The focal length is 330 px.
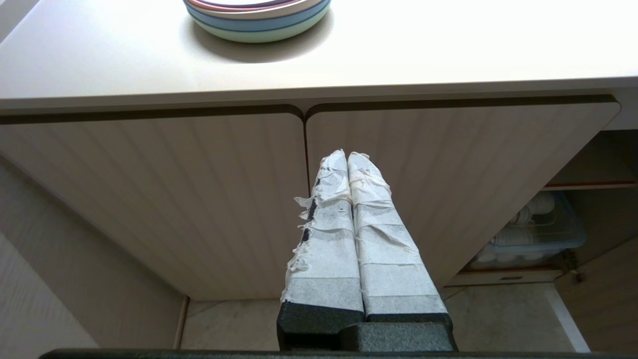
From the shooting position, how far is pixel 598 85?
1.254ft

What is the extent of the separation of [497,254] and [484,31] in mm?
772

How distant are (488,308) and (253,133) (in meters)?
1.078

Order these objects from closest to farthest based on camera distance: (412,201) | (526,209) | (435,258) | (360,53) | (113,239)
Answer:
(360,53)
(412,201)
(113,239)
(435,258)
(526,209)

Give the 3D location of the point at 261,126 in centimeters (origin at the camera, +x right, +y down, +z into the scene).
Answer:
(-7.3, -7.1, 41.5)

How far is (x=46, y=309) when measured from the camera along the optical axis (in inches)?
22.73

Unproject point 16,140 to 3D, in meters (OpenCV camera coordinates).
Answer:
(-0.406, -0.055, 0.433)

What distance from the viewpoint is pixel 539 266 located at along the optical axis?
1.065 metres

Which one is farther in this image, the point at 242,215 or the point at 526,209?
the point at 526,209

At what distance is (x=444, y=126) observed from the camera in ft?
1.407

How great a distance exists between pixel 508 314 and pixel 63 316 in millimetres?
1242

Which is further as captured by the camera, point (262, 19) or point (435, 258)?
point (435, 258)

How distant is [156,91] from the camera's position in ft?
1.220

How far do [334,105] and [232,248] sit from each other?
1.532ft

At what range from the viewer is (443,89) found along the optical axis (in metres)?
0.379

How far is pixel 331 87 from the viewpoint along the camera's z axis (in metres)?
0.371

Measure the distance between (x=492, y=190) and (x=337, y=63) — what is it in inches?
14.43

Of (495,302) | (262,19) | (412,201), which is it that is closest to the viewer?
(262,19)

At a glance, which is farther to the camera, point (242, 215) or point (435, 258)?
point (435, 258)

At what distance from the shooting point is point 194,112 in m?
0.400

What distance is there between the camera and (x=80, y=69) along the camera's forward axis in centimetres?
40.0

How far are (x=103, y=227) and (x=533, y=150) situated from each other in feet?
2.540

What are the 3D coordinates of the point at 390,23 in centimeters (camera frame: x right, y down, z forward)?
(9.9, -21.9, 44.8)
